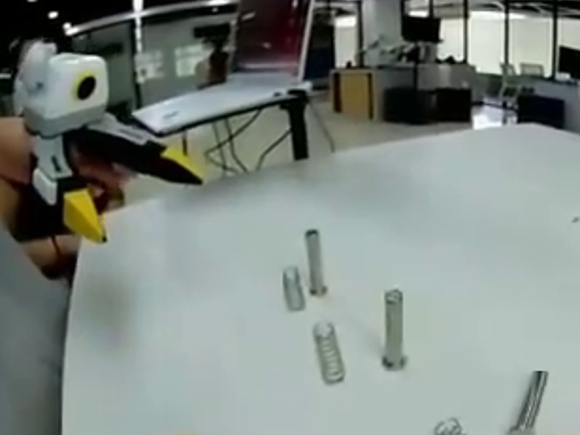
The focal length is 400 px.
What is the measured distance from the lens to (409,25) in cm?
450.4

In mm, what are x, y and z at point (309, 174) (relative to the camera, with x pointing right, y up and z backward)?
(34, 78, -711)

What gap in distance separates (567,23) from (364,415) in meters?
6.220

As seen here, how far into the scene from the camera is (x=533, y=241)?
0.384 metres

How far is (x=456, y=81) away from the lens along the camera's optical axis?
16.739 feet

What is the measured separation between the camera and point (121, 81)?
533.0 cm

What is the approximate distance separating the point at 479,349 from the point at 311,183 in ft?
1.457

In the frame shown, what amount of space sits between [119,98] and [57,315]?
5.830m

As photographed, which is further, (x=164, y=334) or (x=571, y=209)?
(x=571, y=209)

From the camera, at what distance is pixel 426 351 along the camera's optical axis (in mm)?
259

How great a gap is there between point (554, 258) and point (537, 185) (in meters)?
0.254

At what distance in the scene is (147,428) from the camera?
8.94 inches

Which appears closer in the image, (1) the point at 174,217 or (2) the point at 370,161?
(1) the point at 174,217

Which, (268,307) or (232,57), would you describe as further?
(232,57)

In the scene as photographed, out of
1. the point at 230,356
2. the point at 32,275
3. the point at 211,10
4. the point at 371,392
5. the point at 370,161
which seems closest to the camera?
the point at 371,392

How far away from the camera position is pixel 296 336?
0.979ft

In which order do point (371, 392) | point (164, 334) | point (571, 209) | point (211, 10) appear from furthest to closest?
point (211, 10) > point (571, 209) > point (164, 334) > point (371, 392)

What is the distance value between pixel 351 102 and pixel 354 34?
1464 mm

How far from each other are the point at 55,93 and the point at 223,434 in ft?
0.924

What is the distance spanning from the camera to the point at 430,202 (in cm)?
51.8

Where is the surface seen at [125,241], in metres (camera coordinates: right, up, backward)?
(-0.237, -0.028, -0.538)

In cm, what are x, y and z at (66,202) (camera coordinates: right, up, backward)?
(-16.6, 1.7, -26.3)

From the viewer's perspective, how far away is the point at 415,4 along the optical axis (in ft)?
18.431
